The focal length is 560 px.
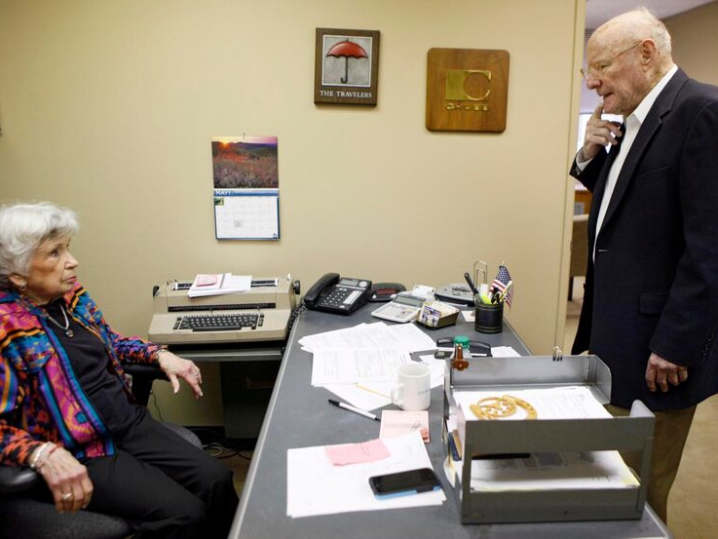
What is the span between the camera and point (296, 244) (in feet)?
8.67

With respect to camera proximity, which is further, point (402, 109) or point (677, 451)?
point (402, 109)

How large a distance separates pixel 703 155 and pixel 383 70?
4.85ft

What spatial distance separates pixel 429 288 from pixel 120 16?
1.76 m

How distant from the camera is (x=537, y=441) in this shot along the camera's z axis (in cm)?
95

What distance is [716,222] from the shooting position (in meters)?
1.36

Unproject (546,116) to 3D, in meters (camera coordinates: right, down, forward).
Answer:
(0.86, -0.70, 2.58)

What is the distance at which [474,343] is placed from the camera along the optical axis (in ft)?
5.89

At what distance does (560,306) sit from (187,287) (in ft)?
5.85

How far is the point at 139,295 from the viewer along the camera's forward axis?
8.70ft

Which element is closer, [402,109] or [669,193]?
[669,193]

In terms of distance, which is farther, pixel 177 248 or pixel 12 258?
pixel 177 248

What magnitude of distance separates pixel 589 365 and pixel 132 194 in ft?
6.82

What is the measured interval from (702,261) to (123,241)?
90.0 inches

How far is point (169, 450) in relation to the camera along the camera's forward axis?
1.66m

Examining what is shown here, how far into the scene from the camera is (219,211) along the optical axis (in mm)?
2576

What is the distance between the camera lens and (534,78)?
255 centimetres

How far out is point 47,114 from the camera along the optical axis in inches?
96.5

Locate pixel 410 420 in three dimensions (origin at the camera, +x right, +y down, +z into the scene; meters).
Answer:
(0.12, 0.36, 1.35)

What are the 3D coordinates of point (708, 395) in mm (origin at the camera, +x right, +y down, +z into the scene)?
(939, 337, 1513)

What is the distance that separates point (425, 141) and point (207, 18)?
3.59ft
